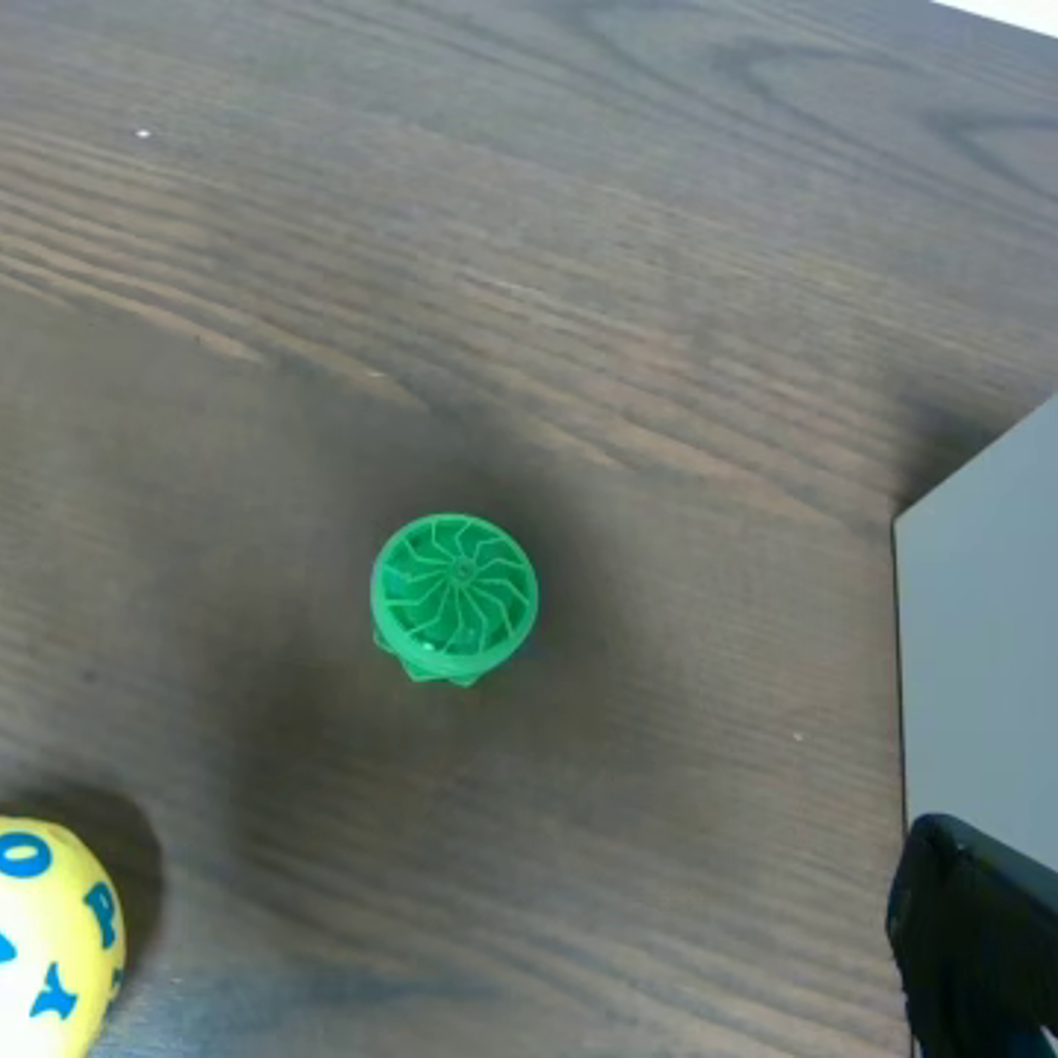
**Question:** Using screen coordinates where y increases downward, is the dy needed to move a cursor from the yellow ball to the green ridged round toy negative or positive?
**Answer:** Negative.

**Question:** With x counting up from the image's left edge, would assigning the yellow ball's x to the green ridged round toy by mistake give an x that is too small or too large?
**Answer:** Too small.

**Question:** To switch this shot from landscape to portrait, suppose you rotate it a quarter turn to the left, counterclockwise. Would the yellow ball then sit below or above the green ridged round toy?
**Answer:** Below.

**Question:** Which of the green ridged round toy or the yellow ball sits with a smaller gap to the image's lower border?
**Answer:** The yellow ball.

